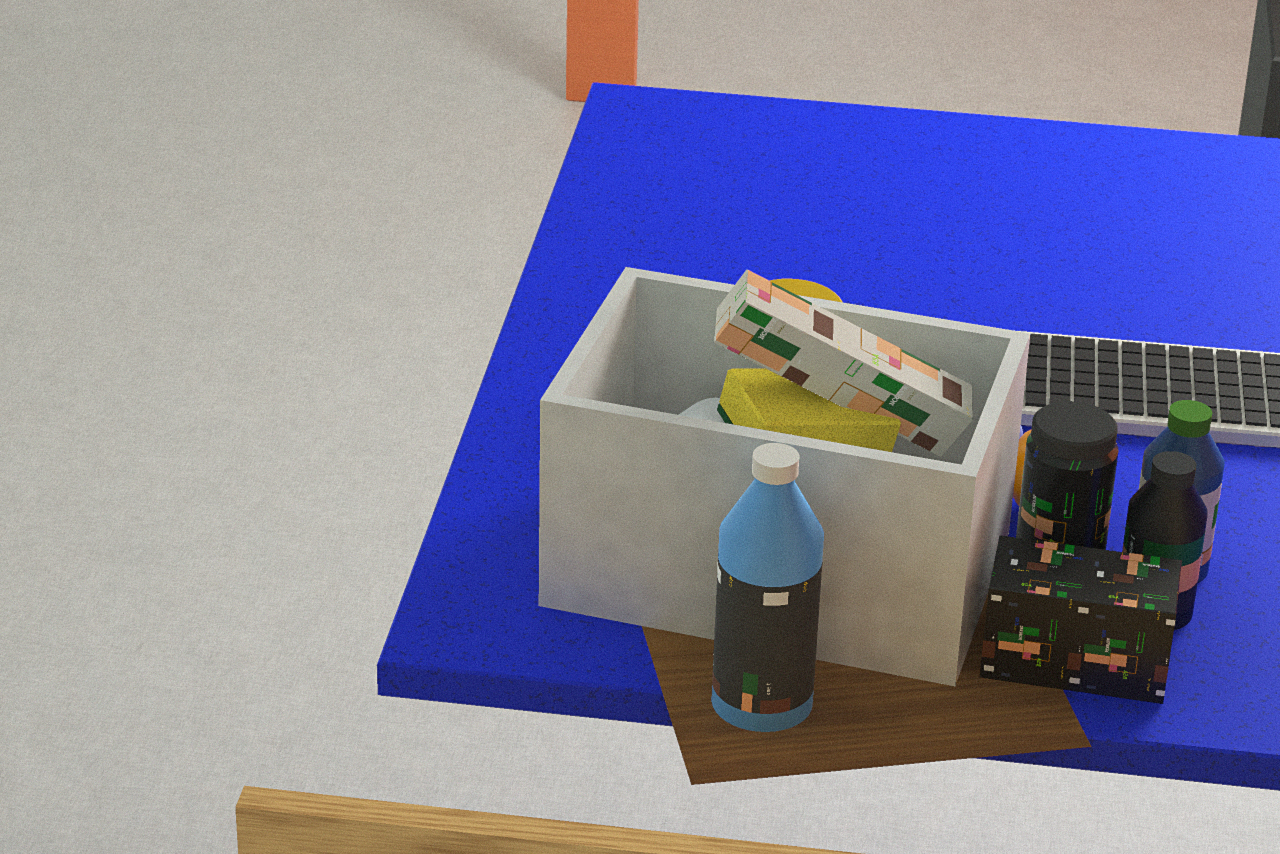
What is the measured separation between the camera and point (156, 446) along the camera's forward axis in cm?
386.0

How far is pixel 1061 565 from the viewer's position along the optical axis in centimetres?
201.4

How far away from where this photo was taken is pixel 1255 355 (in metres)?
2.385

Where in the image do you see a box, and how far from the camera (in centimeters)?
(1080,619), 198.7 centimeters

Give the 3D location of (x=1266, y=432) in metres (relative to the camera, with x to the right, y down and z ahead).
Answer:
(0.486, 0.004, 2.290)

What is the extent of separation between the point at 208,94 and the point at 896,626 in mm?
2976

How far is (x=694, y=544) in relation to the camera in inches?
79.69

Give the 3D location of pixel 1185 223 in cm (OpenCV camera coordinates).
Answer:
(48.3, -18.0, 261.6)

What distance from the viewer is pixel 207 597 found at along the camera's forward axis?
11.715ft

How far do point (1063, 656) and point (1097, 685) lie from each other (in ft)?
0.105

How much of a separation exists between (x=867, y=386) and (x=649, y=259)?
52.5 cm

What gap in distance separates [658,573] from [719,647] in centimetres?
10.4

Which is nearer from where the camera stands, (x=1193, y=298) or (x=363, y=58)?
(x=1193, y=298)

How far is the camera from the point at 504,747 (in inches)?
131.26

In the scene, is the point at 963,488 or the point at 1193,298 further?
the point at 1193,298

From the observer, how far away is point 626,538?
6.687ft

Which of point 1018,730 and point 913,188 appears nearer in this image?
point 1018,730

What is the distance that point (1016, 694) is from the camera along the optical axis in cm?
201.4
